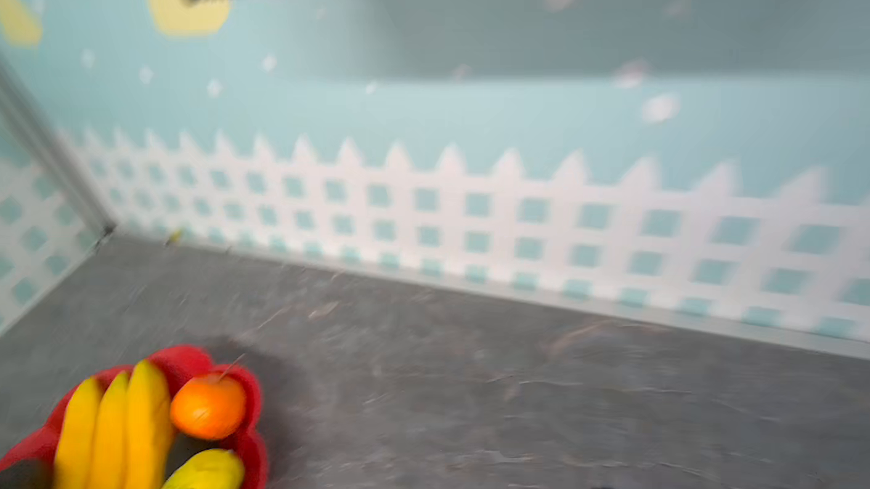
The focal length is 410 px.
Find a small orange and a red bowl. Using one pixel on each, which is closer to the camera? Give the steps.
Small orange: pixel (210, 398), depth ≈ 36.2 cm
Red bowl: pixel (185, 363), depth ≈ 42.7 cm
Comparison: 36.2 < 42.7
Closer to the camera: small orange
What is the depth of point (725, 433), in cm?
35.5
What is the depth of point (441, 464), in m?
0.369
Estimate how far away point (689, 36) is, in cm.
30.9
